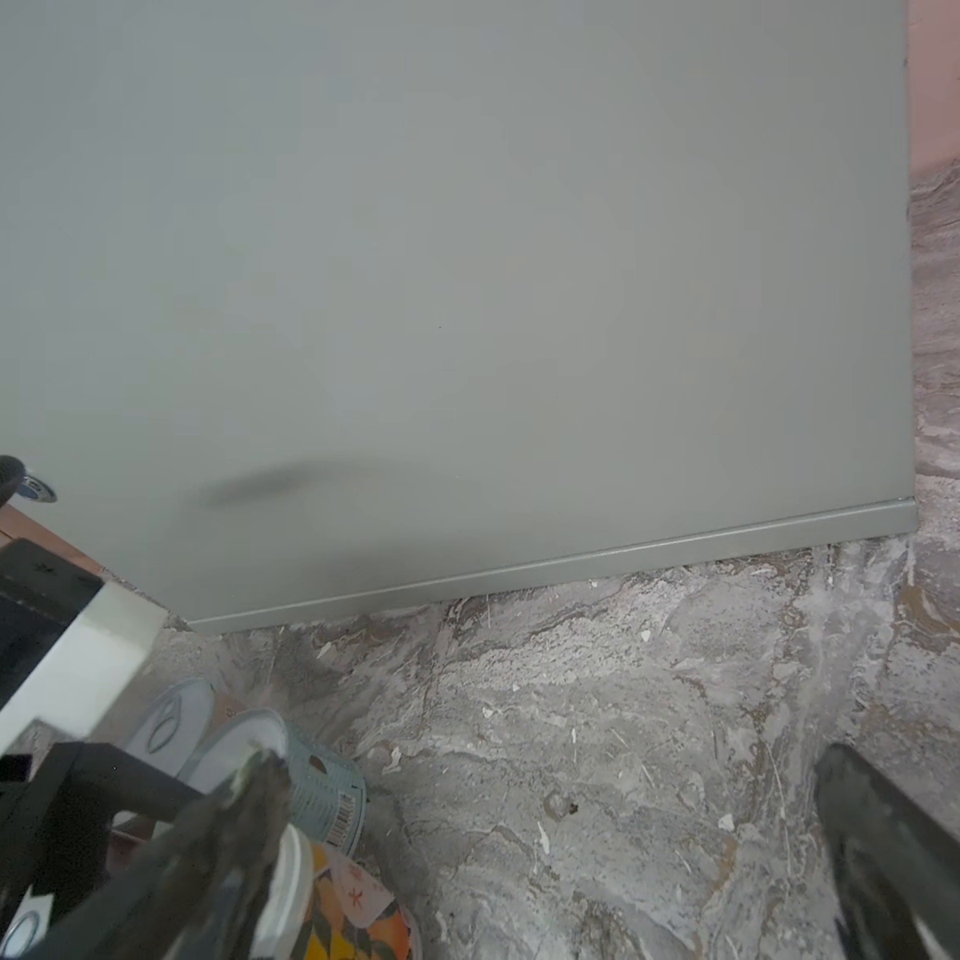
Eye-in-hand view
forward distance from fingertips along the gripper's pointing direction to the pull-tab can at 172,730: 149 mm
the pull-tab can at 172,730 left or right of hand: left
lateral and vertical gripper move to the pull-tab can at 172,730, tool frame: left 207 mm, down 172 mm
